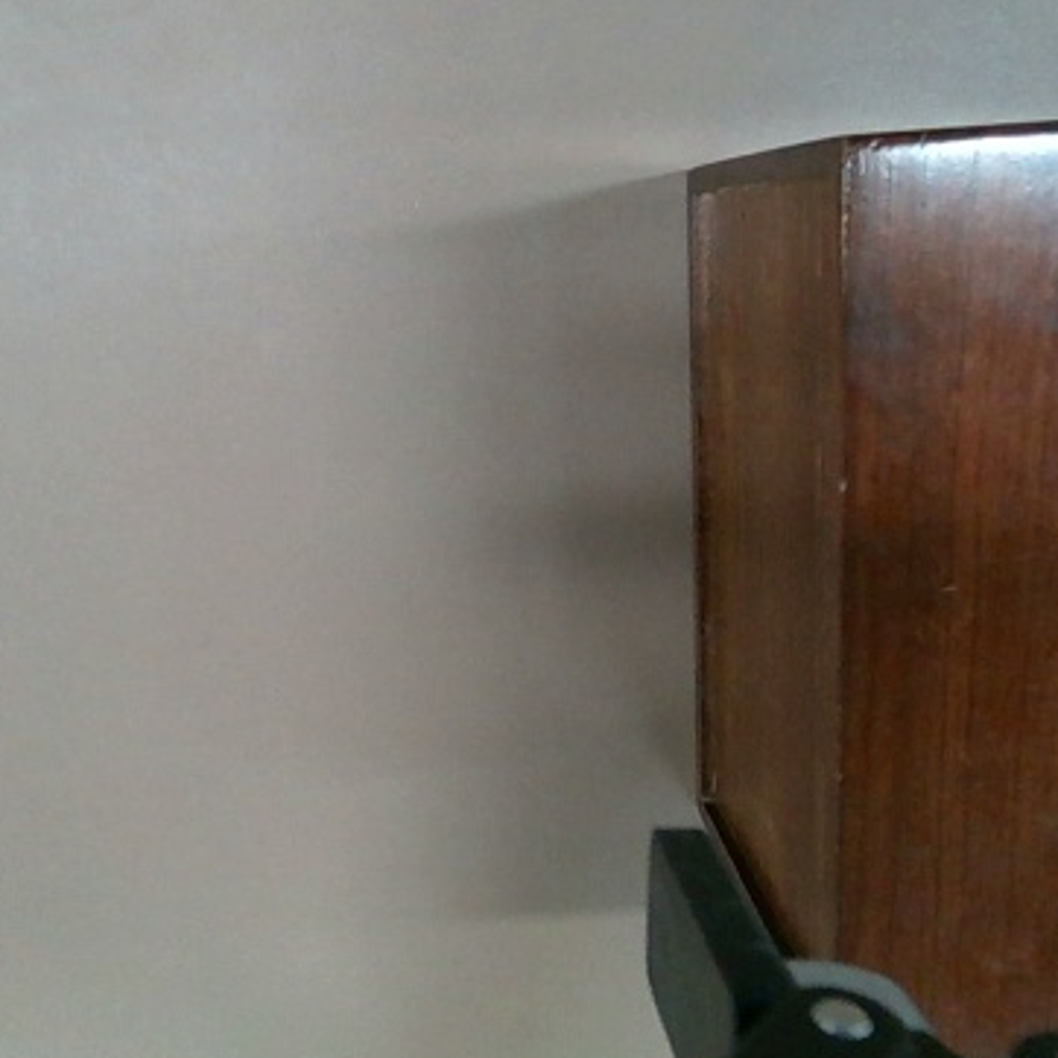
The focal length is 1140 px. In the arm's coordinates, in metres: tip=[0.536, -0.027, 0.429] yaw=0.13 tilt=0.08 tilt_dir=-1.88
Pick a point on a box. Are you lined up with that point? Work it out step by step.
Box: pixel (1050, 594)
Going straight down, the gripper lands at: (394, 446)
Error right in the picture ≈ 0.229 m
Error up in the picture ≈ -0.024 m
Picture right, in the arm's axes = (cos(yaw), sin(yaw)) = (cos(0.13), sin(0.13)) = (0.992, 0.130)
Picture up, in the arm's axes = (-sin(yaw), cos(yaw)) = (-0.130, 0.992)
Move = error right × picture right + error up × picture up = 0.229 × (0.992, 0.130) + (-0.024) × (-0.130, 0.992) = (0.230, 0.006) m
New position = tip + move = (0.536, -0.027) + (0.230, 0.006) = (0.766, -0.021) m
Length of the move = √(0.230² + 0.006²) = 0.230 m
Lined up (within 0.02 m)? 0.230 ≥ 0.02, so no
